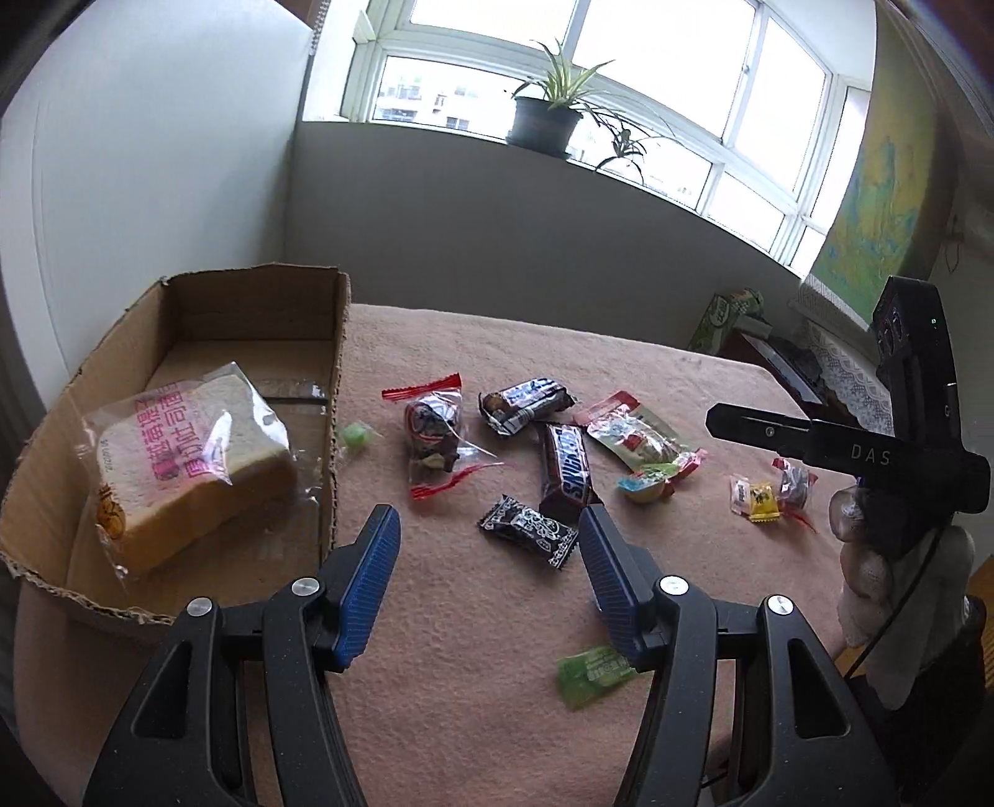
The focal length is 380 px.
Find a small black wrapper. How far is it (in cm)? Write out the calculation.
Position in the image: (528, 527)
Opposite edges: (490, 510), (571, 552)
Size in the image = √((571 − 490)² + (552 − 510)²) = 91 px
Real size ≈ 5.0 cm
Depth = focal length × real size ÷ size in the image = 380 × 5.0 ÷ 91 = 20.9 cm
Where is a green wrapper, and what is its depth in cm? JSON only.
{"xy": [593, 673], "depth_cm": 14.1}
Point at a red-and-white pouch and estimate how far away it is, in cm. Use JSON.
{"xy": [627, 428], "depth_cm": 28.8}
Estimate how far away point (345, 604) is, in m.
0.07
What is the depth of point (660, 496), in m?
0.25
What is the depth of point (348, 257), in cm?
71.6
